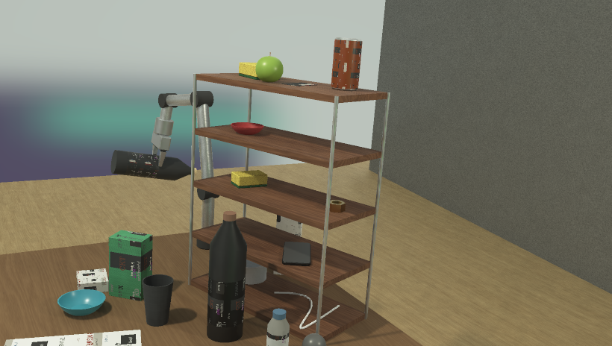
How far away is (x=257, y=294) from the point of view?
166.8cm

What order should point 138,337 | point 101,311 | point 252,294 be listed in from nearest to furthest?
point 138,337 < point 101,311 < point 252,294

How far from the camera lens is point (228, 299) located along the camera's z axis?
141.3 centimetres

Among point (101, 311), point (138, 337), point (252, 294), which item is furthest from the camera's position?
point (252, 294)

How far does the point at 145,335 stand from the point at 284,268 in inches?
14.49

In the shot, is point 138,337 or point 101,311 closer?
point 138,337

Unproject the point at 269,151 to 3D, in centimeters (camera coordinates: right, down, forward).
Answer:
(-8.8, -5.3, 146.0)

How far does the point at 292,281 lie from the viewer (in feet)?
5.935

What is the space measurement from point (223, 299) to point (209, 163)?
657 mm

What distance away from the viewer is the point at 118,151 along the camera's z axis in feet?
7.148

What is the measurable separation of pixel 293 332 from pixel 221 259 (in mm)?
277

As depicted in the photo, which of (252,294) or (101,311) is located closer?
(101,311)

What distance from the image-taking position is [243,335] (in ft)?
4.845

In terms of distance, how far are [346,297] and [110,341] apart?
2.149 ft

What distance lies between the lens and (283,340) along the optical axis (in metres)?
1.358

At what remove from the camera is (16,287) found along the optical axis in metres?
1.644

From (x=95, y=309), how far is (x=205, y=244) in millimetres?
539

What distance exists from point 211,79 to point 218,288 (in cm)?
53.4

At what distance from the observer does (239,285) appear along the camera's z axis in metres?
1.421

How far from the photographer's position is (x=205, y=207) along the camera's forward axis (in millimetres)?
1986

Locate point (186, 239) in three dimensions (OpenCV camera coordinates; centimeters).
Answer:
(-41.4, 23.1, 208.5)

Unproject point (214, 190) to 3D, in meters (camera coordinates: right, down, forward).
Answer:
(-0.244, 0.047, 1.611)
